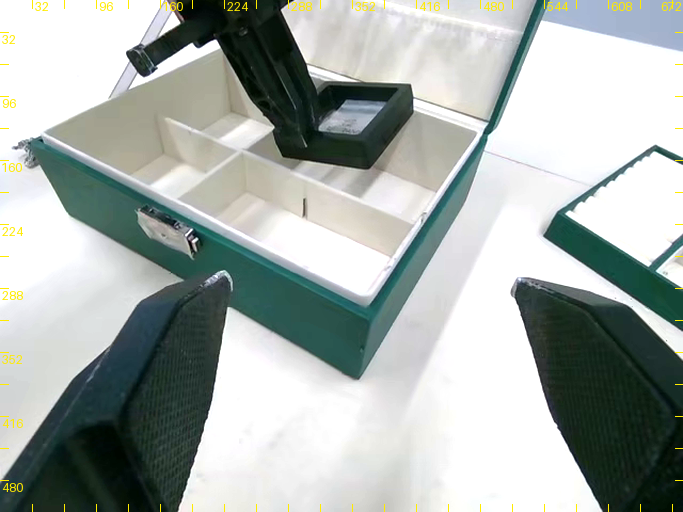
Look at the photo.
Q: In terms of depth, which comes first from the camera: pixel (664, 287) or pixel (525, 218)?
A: Pixel (664, 287), by the look of it.
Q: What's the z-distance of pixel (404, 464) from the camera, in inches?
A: Its depth is about 7 inches.
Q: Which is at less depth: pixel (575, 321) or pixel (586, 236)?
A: Going with pixel (575, 321).
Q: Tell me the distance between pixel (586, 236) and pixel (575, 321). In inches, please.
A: ~9 inches
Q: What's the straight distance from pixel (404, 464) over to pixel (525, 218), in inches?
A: Looks like 8 inches.
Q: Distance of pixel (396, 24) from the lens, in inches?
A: Depth: 11 inches.
